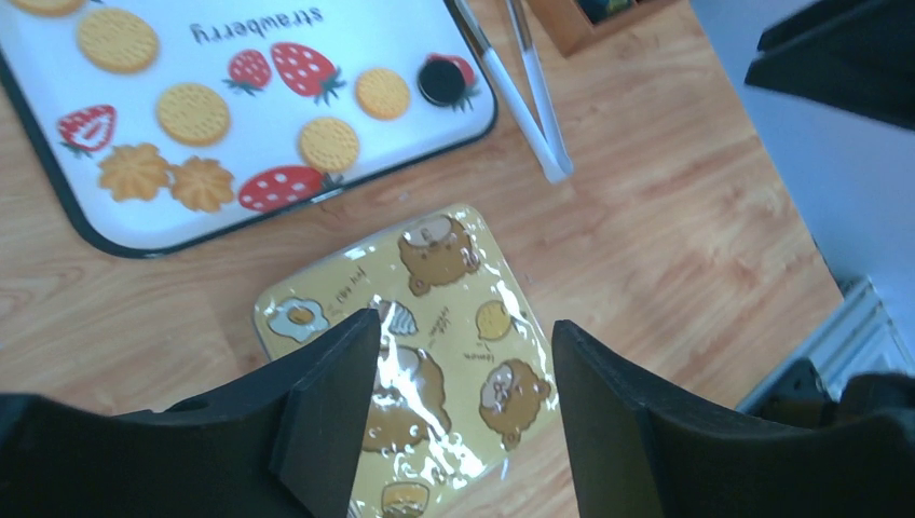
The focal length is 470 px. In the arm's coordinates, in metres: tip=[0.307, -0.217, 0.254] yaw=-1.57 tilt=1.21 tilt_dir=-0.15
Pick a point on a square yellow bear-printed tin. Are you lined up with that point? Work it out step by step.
Square yellow bear-printed tin: at (465, 399)
Going straight down, the gripper lands at: (350, 370)
Gap right in the picture ≈ 0.073 m
Gap up in the picture ≈ -0.020 m
Picture right, in the arm's axes = (cos(yaw), sin(yaw)) = (cos(-1.57), sin(-1.57)) = (0.001, -1.000)
Picture up, in the arm's axes = (-sin(yaw), cos(yaw)) = (1.000, 0.001)
Move = gap right × picture right + gap up × picture up = 0.073 × (0.001, -1.000) + (-0.020) × (1.000, 0.001) = (-0.020, -0.073) m
Goal = tip + move = (0.307, -0.217) + (-0.020, -0.073) = (0.287, -0.290) m
Length of the move = √((-0.020)² + (-0.073)²) = 0.076 m
Lined up (within 0.02 m)? 0.076 ≥ 0.02, so no
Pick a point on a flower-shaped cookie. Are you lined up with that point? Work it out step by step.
Flower-shaped cookie: at (201, 189)
Going straight down, the gripper lands at: (350, 370)
Gap right in the picture ≈ -0.124 m
Gap up in the picture ≈ 0.124 m
Picture right, in the arm's axes = (cos(yaw), sin(yaw)) = (cos(-1.57), sin(-1.57)) = (0.001, -1.000)
Picture up, in the arm's axes = (-sin(yaw), cos(yaw)) = (1.000, 0.001)
Move = gap right × picture right + gap up × picture up = -0.124 × (0.001, -1.000) + 0.124 × (1.000, 0.001) = (0.124, 0.124) m
Goal = tip + move = (0.307, -0.217) + (0.124, 0.124) = (0.431, -0.093) m
Length of the move = √(0.124² + 0.124²) = 0.175 m
Lined up (within 0.02 m)? 0.175 ≥ 0.02, so no
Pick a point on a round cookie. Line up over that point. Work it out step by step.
Round cookie: at (192, 108)
Going straight down, the gripper lands at: (350, 370)
Gap right in the picture ≈ -0.140 m
Gap up in the picture ≈ 0.184 m
Picture right, in the arm's axes = (cos(yaw), sin(yaw)) = (cos(-1.57), sin(-1.57)) = (0.001, -1.000)
Picture up, in the arm's axes = (-sin(yaw), cos(yaw)) = (1.000, 0.001)
Move = gap right × picture right + gap up × picture up = -0.140 × (0.001, -1.000) + 0.184 × (1.000, 0.001) = (0.184, 0.140) m
Goal = tip + move = (0.307, -0.217) + (0.184, 0.140) = (0.491, -0.077) m
Length of the move = √(0.184² + 0.140²) = 0.231 m
Lined up already (within 0.02 m)? 0.231 ≥ 0.02, so no
